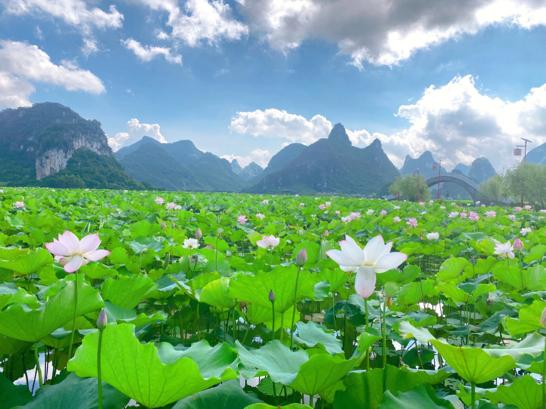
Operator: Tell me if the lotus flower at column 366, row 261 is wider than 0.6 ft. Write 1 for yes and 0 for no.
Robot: 1
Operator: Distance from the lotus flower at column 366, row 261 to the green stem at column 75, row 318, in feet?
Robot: 3.4 ft
